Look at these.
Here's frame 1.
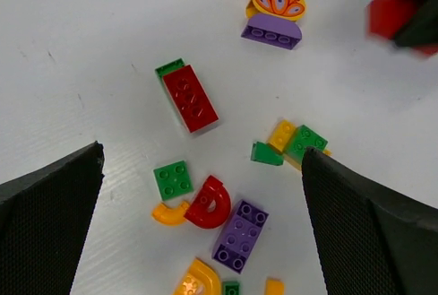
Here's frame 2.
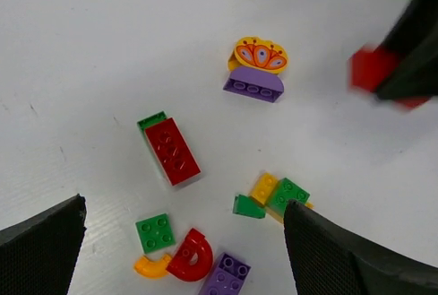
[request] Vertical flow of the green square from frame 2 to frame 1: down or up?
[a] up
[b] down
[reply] [a]
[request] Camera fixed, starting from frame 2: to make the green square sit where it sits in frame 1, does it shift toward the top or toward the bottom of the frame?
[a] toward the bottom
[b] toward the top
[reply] [b]
